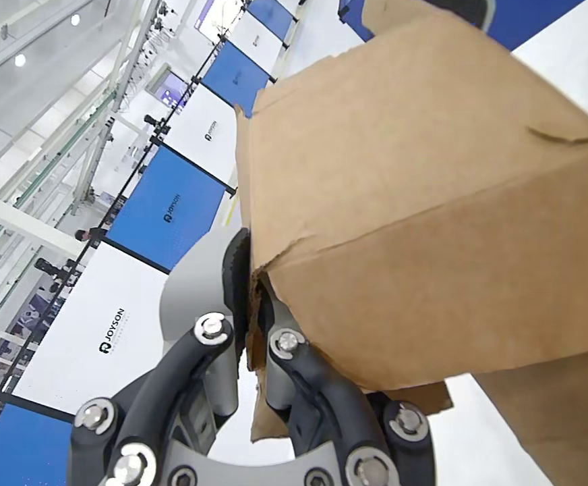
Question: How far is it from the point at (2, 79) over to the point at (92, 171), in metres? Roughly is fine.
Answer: 3.3

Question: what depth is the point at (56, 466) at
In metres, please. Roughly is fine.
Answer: 1.9

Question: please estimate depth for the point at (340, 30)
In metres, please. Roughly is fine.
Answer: 3.9

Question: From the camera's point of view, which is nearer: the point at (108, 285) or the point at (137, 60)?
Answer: point at (108, 285)

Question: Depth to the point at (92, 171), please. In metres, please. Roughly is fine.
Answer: 8.0

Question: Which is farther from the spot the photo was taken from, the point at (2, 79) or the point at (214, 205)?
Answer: point at (2, 79)

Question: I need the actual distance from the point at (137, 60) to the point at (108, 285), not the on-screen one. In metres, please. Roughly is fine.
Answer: 7.4

